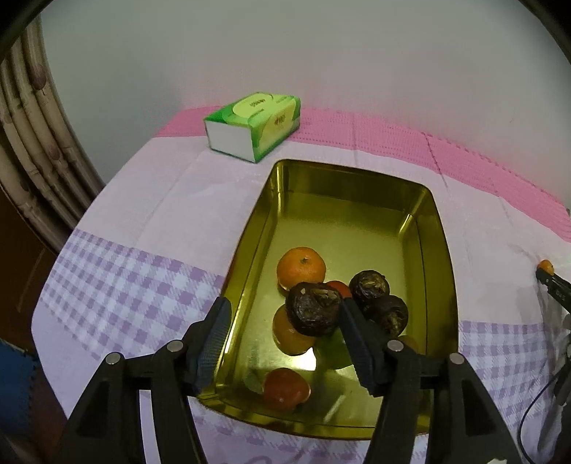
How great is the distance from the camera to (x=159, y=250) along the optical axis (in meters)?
0.22

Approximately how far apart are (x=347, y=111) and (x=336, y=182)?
0.883ft

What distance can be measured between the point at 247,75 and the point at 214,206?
33.4 cm

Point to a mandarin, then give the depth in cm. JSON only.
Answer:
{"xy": [301, 268], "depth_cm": 17.4}

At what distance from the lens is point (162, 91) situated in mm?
443

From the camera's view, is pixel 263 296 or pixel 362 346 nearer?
pixel 362 346

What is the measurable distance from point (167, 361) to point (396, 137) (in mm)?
452

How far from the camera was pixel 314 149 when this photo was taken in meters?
0.33

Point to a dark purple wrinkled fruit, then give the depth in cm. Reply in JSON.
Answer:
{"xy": [315, 314], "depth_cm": 13.0}

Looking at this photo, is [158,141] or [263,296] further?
[158,141]

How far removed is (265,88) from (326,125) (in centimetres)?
16.2

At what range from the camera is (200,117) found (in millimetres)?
433

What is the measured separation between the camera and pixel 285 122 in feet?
1.07

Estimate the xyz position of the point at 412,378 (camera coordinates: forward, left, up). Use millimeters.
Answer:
(53, -42, -47)

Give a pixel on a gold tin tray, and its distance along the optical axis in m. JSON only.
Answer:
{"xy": [445, 273], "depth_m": 0.155}

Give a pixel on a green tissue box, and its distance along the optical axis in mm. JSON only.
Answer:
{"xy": [255, 124], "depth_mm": 271}

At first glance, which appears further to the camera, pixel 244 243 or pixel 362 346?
pixel 244 243

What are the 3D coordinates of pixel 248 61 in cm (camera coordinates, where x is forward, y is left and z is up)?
(36.6, 7.5, 35.6)

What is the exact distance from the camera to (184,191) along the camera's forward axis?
0.28 metres

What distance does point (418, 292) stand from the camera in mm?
188

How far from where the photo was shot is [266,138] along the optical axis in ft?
0.99
